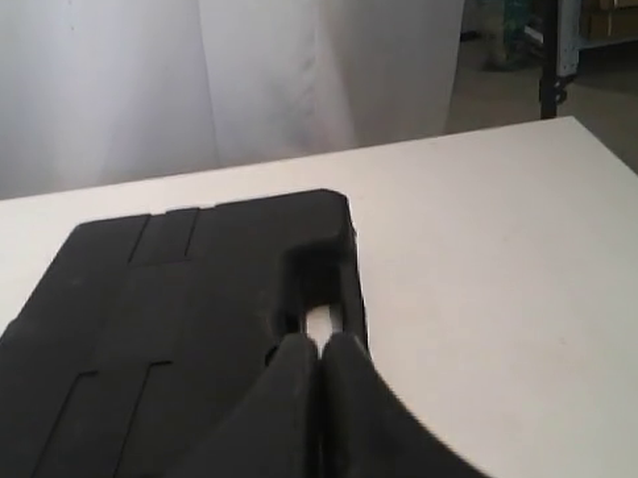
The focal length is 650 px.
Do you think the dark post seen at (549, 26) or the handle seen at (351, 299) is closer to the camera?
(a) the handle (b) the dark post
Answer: (a)
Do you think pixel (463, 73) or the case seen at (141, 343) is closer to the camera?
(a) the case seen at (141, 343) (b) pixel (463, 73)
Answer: (a)
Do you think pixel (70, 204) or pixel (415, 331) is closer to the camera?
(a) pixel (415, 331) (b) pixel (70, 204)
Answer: (a)
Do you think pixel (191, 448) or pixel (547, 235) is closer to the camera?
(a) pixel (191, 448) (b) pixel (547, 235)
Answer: (a)
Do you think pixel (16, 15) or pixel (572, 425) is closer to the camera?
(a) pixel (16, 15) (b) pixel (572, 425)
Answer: (b)
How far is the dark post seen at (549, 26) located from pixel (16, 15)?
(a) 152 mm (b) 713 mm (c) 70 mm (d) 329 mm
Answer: (b)
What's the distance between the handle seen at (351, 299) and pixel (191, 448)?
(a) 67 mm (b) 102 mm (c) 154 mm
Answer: (c)
